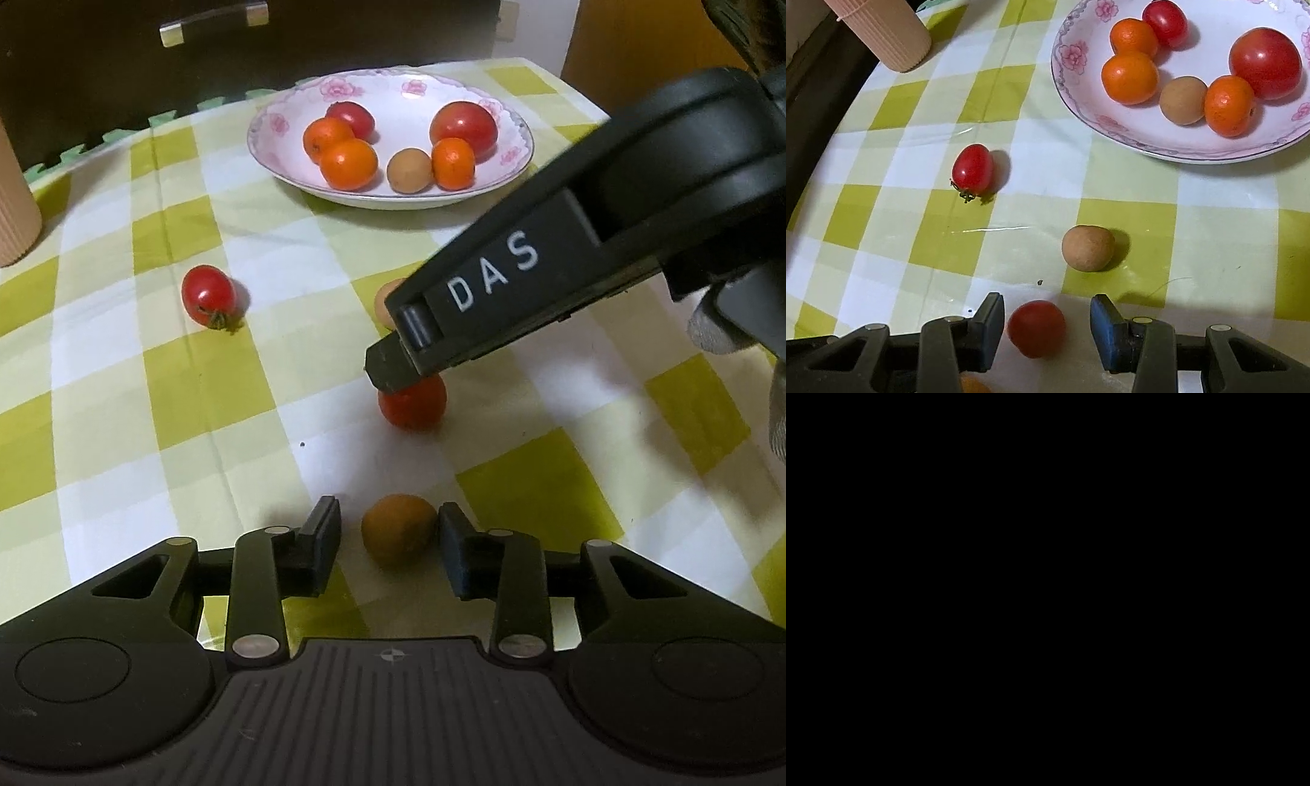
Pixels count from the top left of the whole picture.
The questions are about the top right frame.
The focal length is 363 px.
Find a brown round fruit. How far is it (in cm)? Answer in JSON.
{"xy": [1088, 247], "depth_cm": 17.6}
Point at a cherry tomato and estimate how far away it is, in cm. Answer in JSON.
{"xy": [973, 168], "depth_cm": 22.1}
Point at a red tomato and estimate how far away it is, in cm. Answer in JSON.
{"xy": [1036, 329], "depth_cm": 15.7}
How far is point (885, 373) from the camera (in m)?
0.074
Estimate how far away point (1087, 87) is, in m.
0.217
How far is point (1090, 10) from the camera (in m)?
0.231
